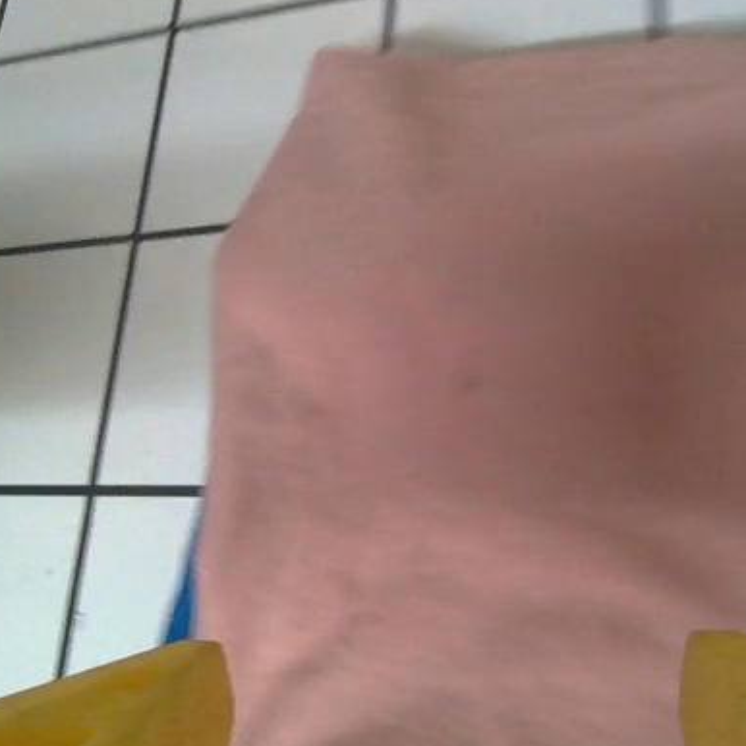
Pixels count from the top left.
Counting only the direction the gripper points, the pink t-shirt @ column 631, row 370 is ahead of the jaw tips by 13.8 centimetres.
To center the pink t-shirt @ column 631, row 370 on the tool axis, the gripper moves 5.5 centimetres right and 2.1 centimetres down.
